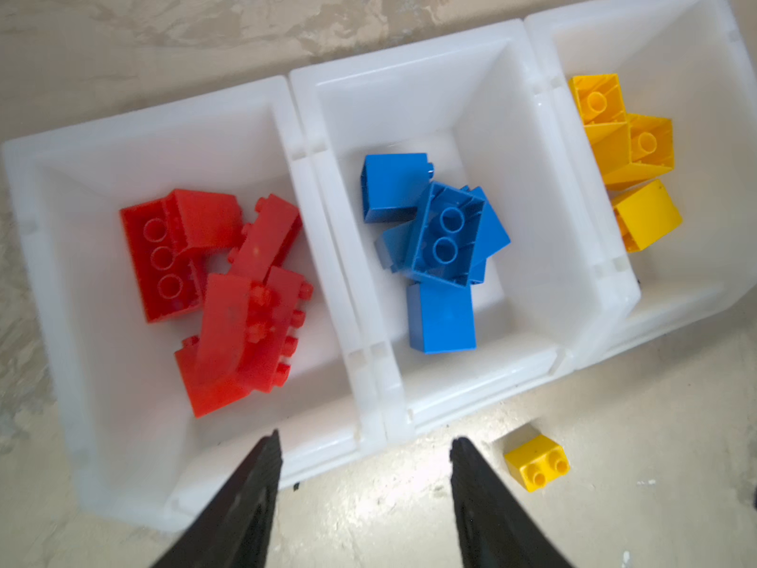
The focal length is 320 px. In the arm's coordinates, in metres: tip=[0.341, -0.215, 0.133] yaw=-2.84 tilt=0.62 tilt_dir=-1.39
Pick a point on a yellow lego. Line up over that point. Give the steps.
Yellow lego: at (536, 462)
Where the gripper would land: (356, 416)
Offset right in the picture ≈ 0.116 m
Offset up in the picture ≈ -0.042 m
Picture right, in the arm's axes = (cos(yaw), sin(yaw)) = (cos(-2.84), sin(-2.84)) = (-0.955, -0.297)
Picture up, in the arm's axes = (-sin(yaw), cos(yaw)) = (0.297, -0.955)
Move = offset right × picture right + offset up × picture up = 0.116 × (-0.955, -0.297) + (-0.042) × (0.297, -0.955) = (-0.123, 0.006) m
Goal = tip + move = (0.341, -0.215) + (-0.123, 0.006) = (0.218, -0.209) m
Distance to move = √((-0.123)² + 0.006²) = 0.123 m
Lined up before the move (within 0.02 m)? 0.123 ≥ 0.02, so no
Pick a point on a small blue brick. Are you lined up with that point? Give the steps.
Small blue brick: at (444, 227)
Where the gripper would land: (356, 416)
Offset right in the picture ≈ 0.047 m
Offset up in the picture ≈ 0.084 m
Picture right, in the arm's axes = (cos(yaw), sin(yaw)) = (cos(-2.84), sin(-2.84)) = (-0.955, -0.297)
Picture up, in the arm's axes = (-sin(yaw), cos(yaw)) = (0.297, -0.955)
Move = offset right × picture right + offset up × picture up = 0.047 × (-0.955, -0.297) + 0.084 × (0.297, -0.955) = (-0.020, -0.094) m
Goal = tip + move = (0.341, -0.215) + (-0.020, -0.094) = (0.321, -0.309) m
Distance to move = √((-0.020)² + (-0.094)²) = 0.096 m
Lined up (within 0.02 m)? 0.096 ≥ 0.02, so no
